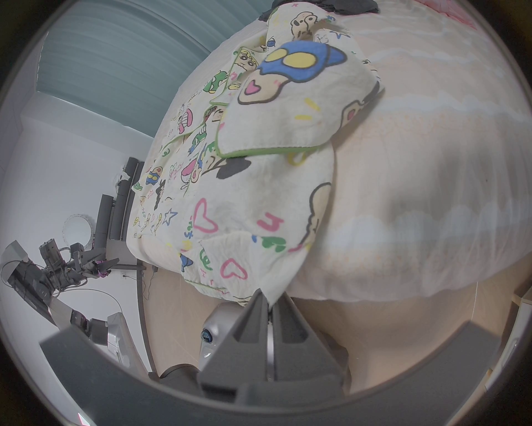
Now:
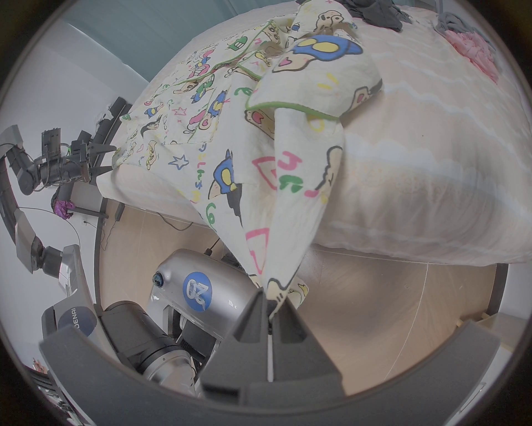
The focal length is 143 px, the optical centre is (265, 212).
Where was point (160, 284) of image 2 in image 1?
[210, 340]
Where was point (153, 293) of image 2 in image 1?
[203, 349]
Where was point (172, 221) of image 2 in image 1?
hidden
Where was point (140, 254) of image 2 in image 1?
[183, 301]
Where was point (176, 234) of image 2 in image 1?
hidden
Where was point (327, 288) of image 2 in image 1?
[380, 310]
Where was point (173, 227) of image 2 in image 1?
hidden
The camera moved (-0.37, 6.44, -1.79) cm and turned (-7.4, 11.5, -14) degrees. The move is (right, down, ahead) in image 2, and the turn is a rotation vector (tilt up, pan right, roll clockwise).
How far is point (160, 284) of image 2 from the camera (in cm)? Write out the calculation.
Match in image 1: (210, 340)
Lens distortion: too large to triangulate
Estimated depth: about 32.9 cm
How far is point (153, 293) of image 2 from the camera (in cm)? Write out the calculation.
Match in image 1: (203, 349)
Lens distortion: too large to triangulate
Estimated depth: about 35.0 cm
